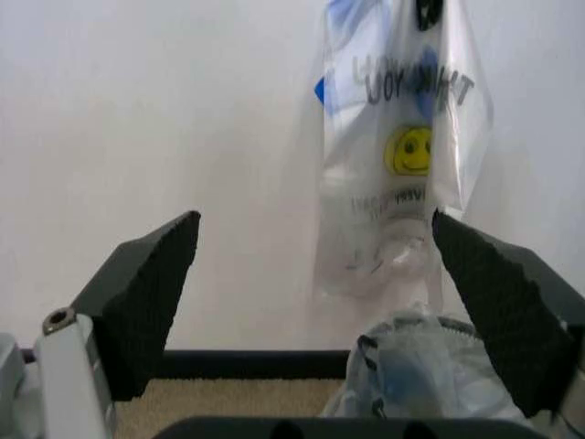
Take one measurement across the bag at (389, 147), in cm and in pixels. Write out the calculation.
True span ≈ 20.1 cm
Edge pixels: (324, 147), (484, 148)
Apparent span = √((484 - 324)² + (148 - 147)²) = 160 px
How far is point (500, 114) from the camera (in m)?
0.485
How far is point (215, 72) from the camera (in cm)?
42.8
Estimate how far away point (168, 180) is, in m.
0.468
